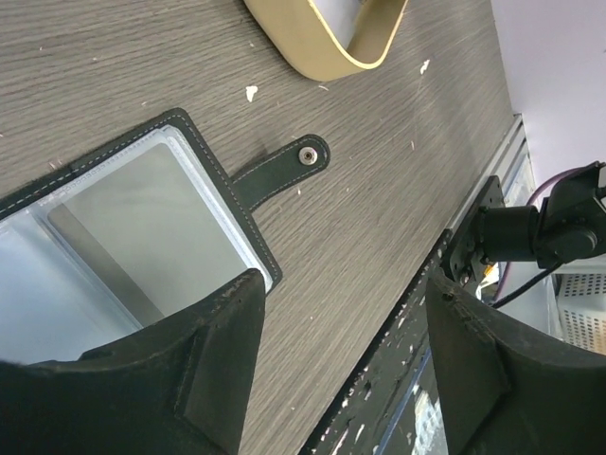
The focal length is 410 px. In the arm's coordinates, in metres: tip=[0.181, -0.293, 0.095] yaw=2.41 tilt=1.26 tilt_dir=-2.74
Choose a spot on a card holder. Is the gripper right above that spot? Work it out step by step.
Card holder: pixel (109, 245)
Going straight down, the gripper lands at: (209, 283)
Error right in the image ≈ -0.052 m
Error up in the image ≈ 0.012 m
Image right, in the arm's axes = (cos(yaw), sin(yaw)) = (cos(2.41), sin(2.41)) = (-0.744, 0.668)
Image up, in the arm's axes = (-sin(yaw), cos(yaw)) = (-0.668, -0.744)
Move = error right * image right + error up * image up = -0.052 * (-0.744, 0.668) + 0.012 * (-0.668, -0.744) = (0.031, -0.044) m
Goal = tip + move = (0.181, -0.293) + (0.031, -0.044) = (0.212, -0.337) m
Distance to move = sqrt(0.031^2 + (-0.044)^2) = 0.054 m
Lined up (within 0.02 m)? 0.054 >= 0.02, so no
